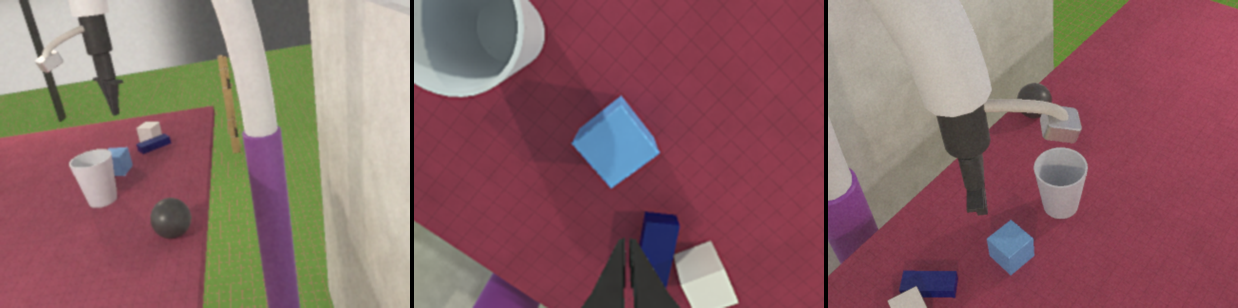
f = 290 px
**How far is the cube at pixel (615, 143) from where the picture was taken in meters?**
about 0.223m

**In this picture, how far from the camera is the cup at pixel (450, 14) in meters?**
about 0.205m

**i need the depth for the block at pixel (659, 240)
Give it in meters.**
about 0.285m

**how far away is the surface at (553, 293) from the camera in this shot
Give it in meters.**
about 0.332m

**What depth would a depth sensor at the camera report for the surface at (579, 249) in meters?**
about 0.313m

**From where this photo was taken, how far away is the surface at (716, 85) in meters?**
about 0.255m

